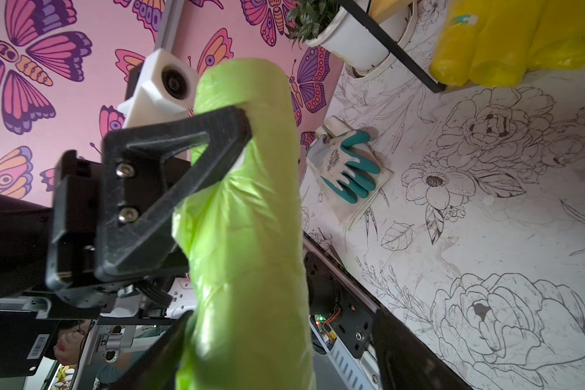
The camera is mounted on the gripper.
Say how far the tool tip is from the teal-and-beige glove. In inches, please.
~15.8 inches
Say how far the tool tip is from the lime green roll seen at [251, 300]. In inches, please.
~1.2 inches
